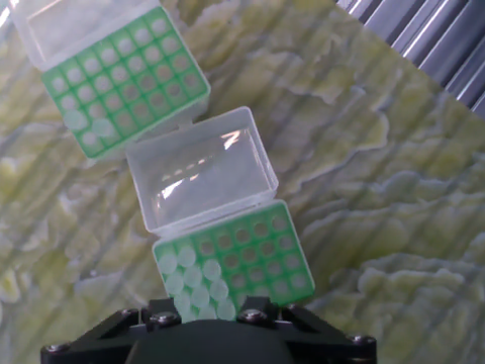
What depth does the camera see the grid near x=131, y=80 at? 15.4 in
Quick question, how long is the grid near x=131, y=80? 4.7 in
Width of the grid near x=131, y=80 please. 3.3 in
